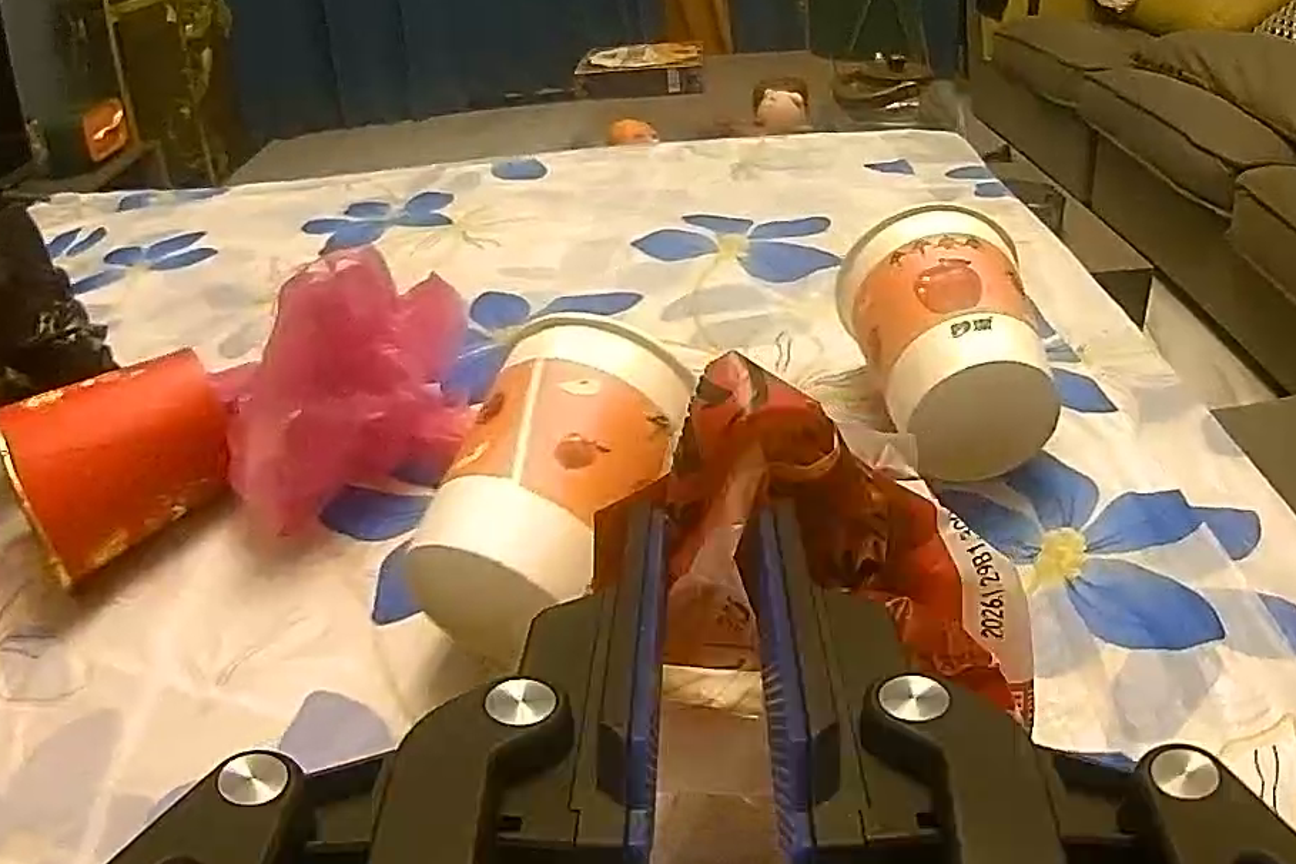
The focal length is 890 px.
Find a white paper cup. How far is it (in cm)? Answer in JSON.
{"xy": [583, 412], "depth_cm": 22.2}
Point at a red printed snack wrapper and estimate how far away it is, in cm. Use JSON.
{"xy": [876, 535], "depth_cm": 12.8}
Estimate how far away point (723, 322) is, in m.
0.382
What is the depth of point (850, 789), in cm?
6.8
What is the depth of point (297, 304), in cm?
25.8
